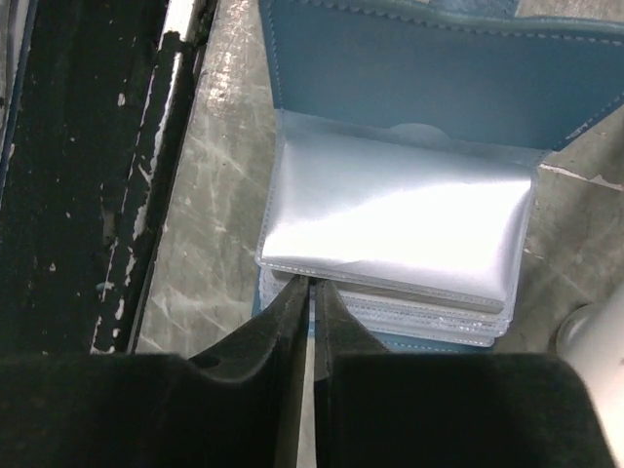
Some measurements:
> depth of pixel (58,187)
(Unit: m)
0.182 metres
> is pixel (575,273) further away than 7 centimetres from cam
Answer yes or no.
Yes
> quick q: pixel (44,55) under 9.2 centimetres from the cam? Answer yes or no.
No
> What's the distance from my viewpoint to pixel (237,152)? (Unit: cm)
17.7 centimetres
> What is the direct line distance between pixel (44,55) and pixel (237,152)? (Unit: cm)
8.7 centimetres
